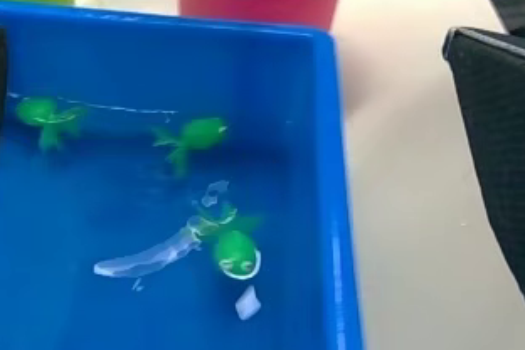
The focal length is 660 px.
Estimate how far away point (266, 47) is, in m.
0.298
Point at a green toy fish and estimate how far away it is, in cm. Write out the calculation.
Location: (36, 111)
Opposite edges: (17, 117), (78, 132)
Span in the image = sqrt((78 - 17)^2 + (132 - 117)^2) = 63 px
Physical span: about 3.1 cm
Distance = focal length * physical span / span in the image = 660 * 3.1 / 63 = 32.5 cm
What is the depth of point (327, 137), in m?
0.238
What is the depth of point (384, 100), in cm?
38.5
